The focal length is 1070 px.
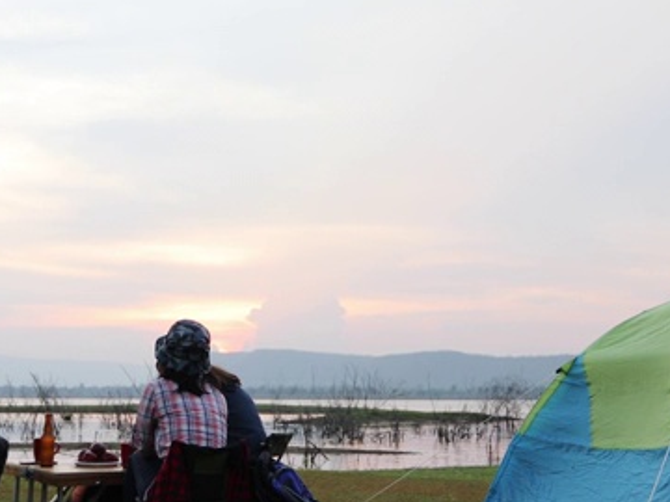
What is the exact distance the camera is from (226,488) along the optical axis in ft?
19.0

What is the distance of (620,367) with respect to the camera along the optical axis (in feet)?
23.5

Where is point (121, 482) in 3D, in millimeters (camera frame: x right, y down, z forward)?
(-1231, 1340, 6173)

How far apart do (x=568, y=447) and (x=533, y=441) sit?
373mm

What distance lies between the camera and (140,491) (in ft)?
19.2

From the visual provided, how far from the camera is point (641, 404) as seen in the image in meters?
6.82

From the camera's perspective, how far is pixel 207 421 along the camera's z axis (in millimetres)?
5796

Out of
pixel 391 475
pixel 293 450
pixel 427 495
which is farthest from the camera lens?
pixel 293 450

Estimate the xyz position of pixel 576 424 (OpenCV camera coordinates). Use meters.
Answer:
(1.66, 1.20, 7.28)

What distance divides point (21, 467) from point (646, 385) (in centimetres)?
391

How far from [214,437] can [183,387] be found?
1.07 ft

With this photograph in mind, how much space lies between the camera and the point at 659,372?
680cm

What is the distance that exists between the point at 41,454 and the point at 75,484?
378mm

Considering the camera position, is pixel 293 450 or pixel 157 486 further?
pixel 293 450

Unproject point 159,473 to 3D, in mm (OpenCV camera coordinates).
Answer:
(-938, 1187, 5693)

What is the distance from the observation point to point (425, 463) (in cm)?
1858

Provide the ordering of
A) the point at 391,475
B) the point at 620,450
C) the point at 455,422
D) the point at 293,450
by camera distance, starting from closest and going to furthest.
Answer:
the point at 620,450, the point at 391,475, the point at 293,450, the point at 455,422

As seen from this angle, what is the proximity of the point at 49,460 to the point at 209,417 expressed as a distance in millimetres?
1135

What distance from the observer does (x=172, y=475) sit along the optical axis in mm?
5605

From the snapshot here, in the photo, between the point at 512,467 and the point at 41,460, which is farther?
the point at 512,467

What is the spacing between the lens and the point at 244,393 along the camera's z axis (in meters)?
6.32

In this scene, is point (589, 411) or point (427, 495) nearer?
point (589, 411)

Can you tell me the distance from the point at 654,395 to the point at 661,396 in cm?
8
